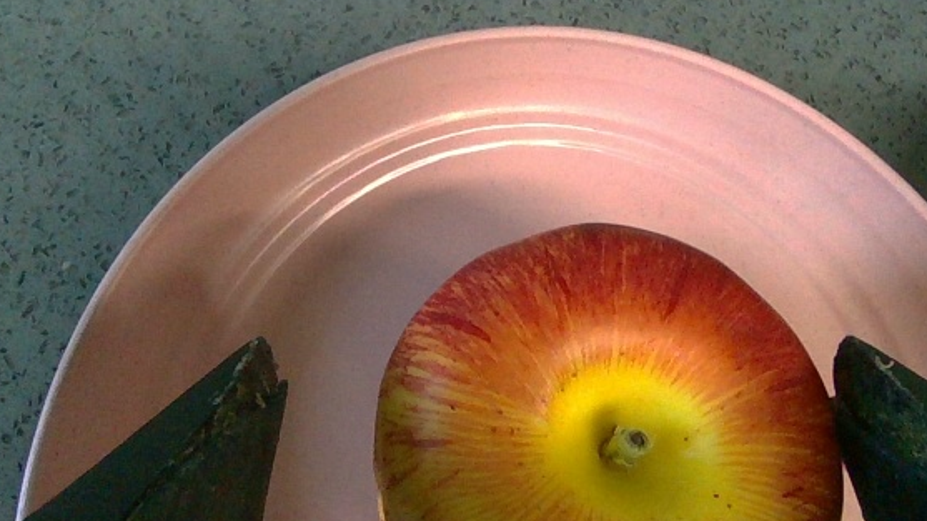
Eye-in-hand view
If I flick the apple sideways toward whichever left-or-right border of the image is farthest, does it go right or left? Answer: left
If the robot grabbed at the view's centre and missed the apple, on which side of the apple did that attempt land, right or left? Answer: left
